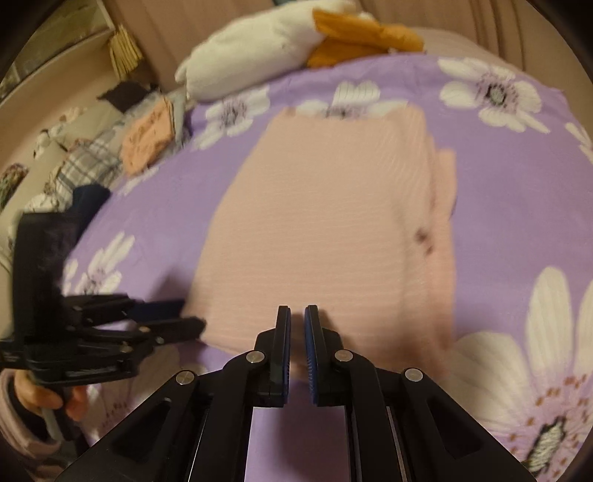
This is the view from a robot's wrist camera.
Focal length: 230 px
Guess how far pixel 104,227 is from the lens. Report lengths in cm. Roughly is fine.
44 centimeters

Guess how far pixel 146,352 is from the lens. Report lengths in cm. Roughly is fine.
12 centimeters

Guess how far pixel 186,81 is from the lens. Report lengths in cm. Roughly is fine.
46 centimeters

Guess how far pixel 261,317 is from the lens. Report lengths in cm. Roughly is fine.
14 centimeters

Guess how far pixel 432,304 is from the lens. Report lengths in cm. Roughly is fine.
10 centimeters

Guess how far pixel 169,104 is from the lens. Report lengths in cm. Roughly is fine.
49 centimeters

